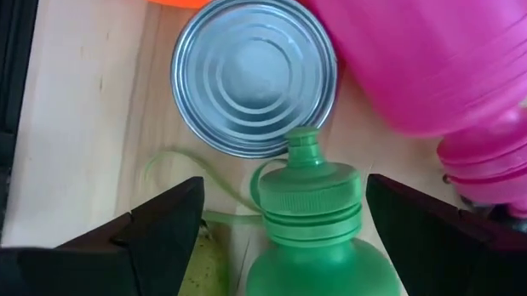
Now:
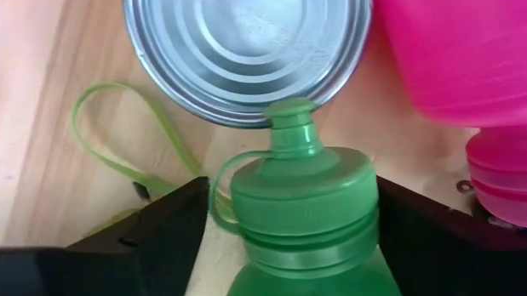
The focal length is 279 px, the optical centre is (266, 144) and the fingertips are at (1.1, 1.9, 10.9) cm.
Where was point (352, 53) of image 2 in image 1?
[329, 93]
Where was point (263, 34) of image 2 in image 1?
[265, 92]
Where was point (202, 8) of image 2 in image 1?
[222, 82]
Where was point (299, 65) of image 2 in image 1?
[294, 107]
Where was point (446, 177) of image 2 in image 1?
[434, 174]
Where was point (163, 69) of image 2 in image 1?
[203, 127]
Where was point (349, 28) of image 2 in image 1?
[324, 78]
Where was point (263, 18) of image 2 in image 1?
[262, 81]
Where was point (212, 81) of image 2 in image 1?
[238, 130]
